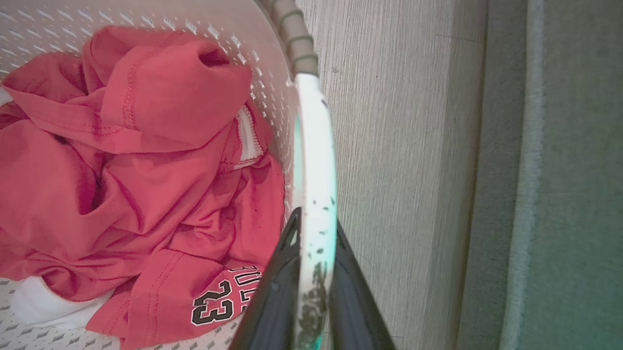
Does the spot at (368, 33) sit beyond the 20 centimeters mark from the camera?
Yep

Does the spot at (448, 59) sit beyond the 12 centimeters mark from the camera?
Yep

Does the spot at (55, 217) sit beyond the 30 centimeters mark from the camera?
Nope

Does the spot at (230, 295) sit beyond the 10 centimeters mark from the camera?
Yep

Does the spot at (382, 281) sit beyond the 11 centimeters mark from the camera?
Yep

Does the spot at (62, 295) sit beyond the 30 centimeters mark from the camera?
Nope

